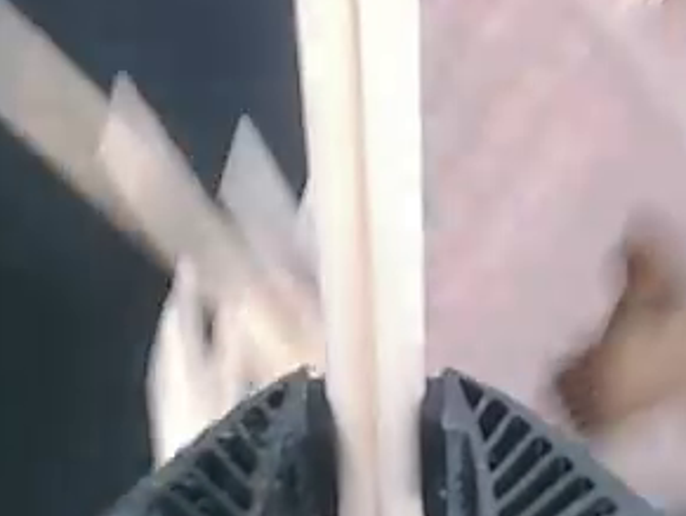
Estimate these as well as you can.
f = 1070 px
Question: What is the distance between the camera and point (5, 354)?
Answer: 11.0 inches

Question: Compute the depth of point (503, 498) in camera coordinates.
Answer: 4.3 inches

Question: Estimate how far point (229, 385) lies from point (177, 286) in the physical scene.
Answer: 1.2 inches

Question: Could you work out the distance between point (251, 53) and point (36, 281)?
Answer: 3.8 inches

